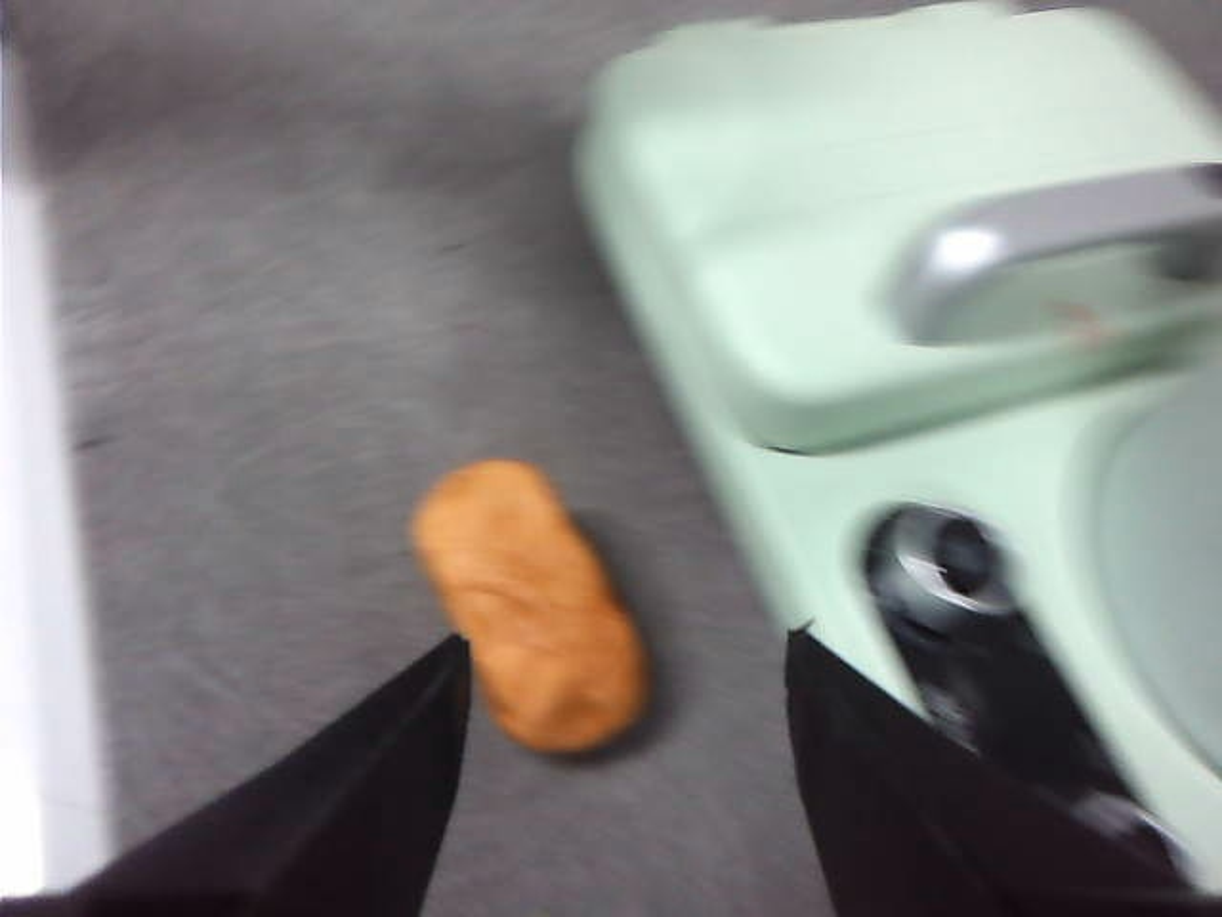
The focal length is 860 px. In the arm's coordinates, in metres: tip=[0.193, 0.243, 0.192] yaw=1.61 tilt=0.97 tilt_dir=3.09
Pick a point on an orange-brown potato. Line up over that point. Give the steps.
Orange-brown potato: pixel (558, 654)
Spot straight below the gripper: (550, 860)
Error right in the image ~ -0.003 m
Error up in the image ~ 0.050 m
Image right, in the arm's axes = (cos(yaw), sin(yaw)) = (cos(1.61), sin(1.61)) = (-0.039, 0.999)
Image up, in the arm's axes = (-sin(yaw), cos(yaw)) = (-0.999, -0.039)
Move = error right * image right + error up * image up = -0.003 * (-0.039, 0.999) + 0.050 * (-0.999, -0.039) = (-0.050, -0.005) m
Goal = tip + move = (0.193, 0.243) + (-0.050, -0.005) = (0.143, 0.238) m
Distance to move = sqrt((-0.050)**2 + (-0.005)**2) = 0.050 m
Lined up to begin with (within 0.02 m)? 0.050 >= 0.02, so no
